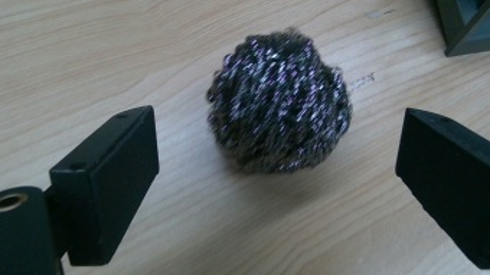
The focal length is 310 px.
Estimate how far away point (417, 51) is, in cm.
18.4
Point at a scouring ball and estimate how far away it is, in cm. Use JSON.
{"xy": [278, 95], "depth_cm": 11.3}
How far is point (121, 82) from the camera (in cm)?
17.3
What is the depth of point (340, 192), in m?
0.148
